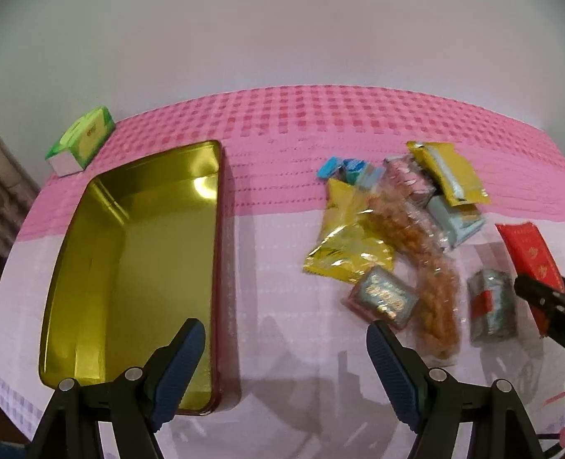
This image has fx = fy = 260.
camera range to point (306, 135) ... 313 millimetres
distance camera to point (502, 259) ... 189 millimetres
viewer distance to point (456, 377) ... 137 millimetres
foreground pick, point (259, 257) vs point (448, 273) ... Point (448, 273)
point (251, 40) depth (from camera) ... 344 millimetres
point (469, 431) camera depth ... 108 millimetres
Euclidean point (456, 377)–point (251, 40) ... 514 millimetres
